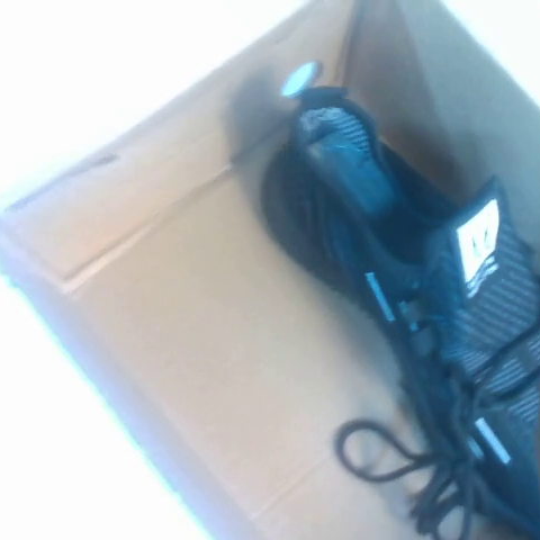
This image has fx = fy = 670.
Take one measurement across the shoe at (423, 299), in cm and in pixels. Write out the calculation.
True span ≈ 20.7 cm
Edges: (368, 116), (490, 517)
Apparent span = √((490 − 368)² + (517 − 116)²) = 419 px
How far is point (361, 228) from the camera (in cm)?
31.5
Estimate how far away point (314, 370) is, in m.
0.37
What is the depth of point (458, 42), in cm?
30.2
